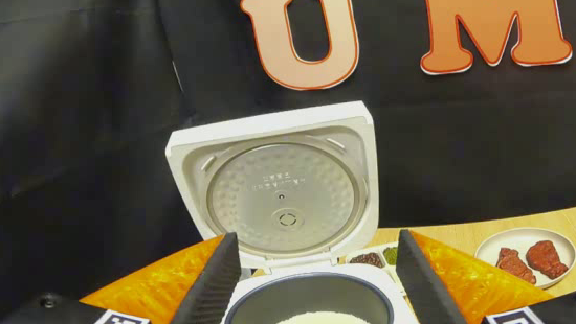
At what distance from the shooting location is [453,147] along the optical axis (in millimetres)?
728

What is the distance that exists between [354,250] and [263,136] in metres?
0.24

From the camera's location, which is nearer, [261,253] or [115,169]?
[261,253]

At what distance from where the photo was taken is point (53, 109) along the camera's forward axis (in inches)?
24.73

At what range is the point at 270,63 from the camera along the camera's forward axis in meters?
0.88

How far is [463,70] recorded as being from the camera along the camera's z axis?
638 millimetres

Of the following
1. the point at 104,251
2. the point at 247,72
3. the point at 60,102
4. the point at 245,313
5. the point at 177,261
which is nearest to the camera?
the point at 177,261

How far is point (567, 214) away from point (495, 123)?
338 millimetres

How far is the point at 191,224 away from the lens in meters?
1.07

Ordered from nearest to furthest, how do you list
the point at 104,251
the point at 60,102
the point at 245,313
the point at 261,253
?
the point at 245,313 < the point at 261,253 < the point at 60,102 < the point at 104,251

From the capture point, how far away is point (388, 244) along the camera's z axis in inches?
28.77

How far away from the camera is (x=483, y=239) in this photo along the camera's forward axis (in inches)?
25.49

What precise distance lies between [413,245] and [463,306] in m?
0.05

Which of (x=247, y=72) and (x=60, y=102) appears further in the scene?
(x=247, y=72)

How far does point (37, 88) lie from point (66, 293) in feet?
1.78

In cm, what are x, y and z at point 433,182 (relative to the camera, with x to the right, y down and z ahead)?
(36.1, 7.0, 78.9)

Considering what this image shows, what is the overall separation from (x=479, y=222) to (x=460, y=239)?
14.7cm

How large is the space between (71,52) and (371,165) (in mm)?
751

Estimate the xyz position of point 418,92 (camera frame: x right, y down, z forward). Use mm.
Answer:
(301, -175, 714)

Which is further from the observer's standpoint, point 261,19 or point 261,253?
point 261,19

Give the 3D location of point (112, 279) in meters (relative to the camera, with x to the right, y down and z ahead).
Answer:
(-0.466, 0.378, 0.763)

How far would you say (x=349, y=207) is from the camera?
42.8cm

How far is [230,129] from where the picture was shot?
0.37m
